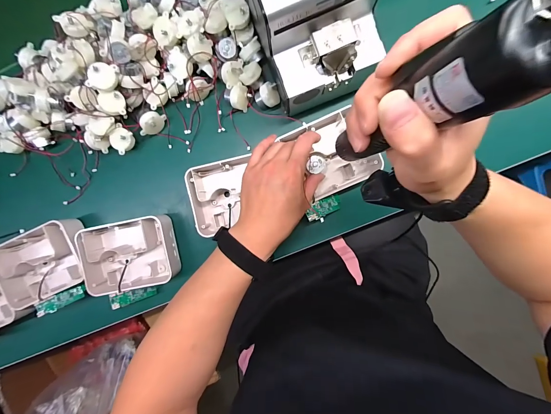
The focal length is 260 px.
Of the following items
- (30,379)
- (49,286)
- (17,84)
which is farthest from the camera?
(30,379)

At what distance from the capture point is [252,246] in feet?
0.963

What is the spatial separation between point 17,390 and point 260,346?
94.0cm

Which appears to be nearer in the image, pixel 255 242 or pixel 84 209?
pixel 255 242

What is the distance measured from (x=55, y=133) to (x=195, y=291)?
1.122 feet

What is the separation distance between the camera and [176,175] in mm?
406

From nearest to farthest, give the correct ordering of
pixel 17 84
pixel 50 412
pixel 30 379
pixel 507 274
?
pixel 507 274
pixel 17 84
pixel 50 412
pixel 30 379

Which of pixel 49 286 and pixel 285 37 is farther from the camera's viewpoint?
pixel 49 286

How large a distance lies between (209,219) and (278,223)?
0.150m

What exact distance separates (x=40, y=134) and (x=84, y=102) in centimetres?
9.6

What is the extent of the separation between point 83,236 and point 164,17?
0.319 m

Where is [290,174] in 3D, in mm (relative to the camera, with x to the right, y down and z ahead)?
(17, -36, 291)

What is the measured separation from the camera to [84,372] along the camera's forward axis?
73.7cm

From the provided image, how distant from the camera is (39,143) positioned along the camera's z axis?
398 mm

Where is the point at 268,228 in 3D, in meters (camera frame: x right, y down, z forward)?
(-0.008, 0.024, 0.295)

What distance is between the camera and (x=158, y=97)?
1.226 ft

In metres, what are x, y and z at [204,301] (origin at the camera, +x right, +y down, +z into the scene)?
(-0.076, 0.102, 0.285)

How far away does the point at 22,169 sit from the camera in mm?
410

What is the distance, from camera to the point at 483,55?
3.97 inches

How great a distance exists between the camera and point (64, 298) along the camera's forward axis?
0.401 meters

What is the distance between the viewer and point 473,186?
0.207 meters

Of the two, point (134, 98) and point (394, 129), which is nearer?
point (394, 129)

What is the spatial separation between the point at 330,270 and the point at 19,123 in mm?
544
